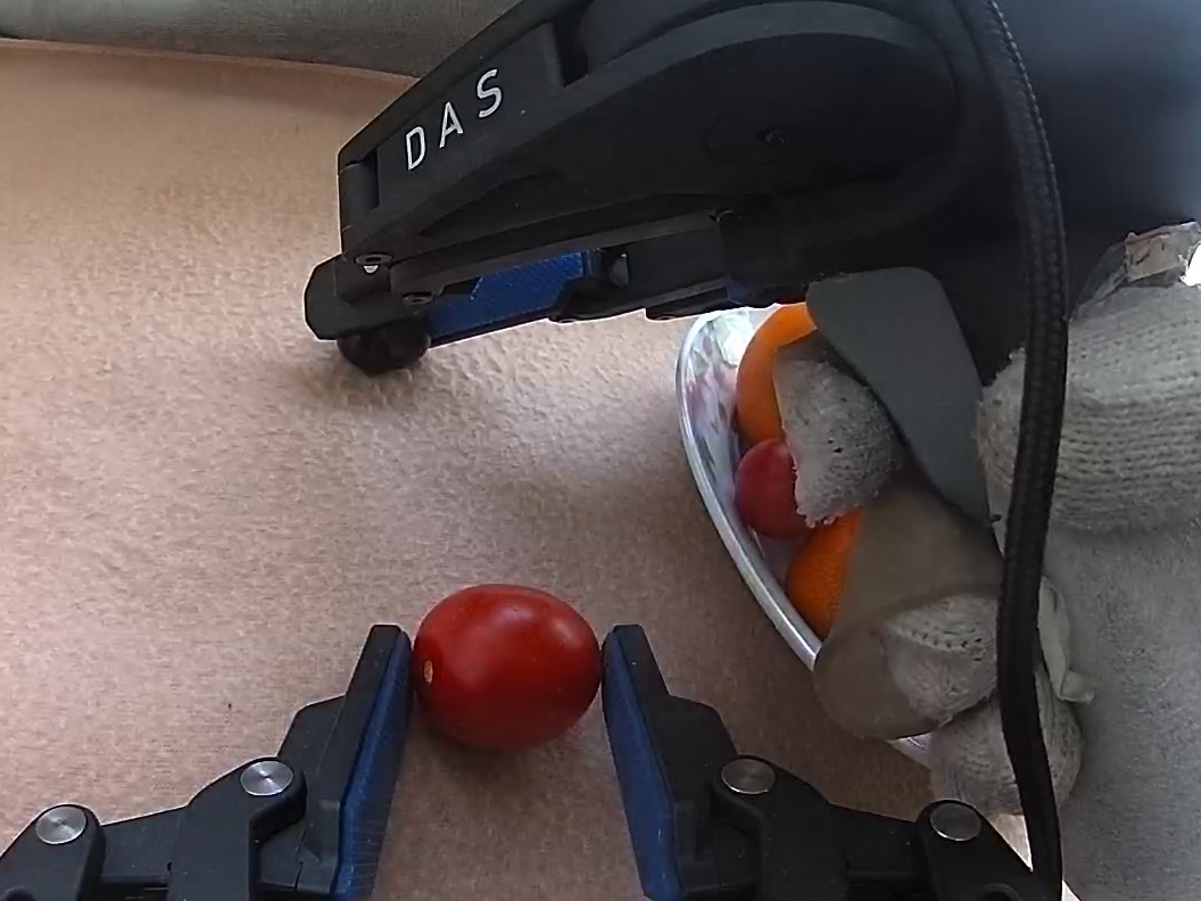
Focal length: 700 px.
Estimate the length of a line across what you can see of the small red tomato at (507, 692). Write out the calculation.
Physical span ≈ 2.9 cm
Opposite edges: (507, 586), (507, 750)
Span in the image = 750 − 586 = 164 px
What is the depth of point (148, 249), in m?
0.175
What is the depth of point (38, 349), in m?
0.141
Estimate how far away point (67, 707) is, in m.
0.100
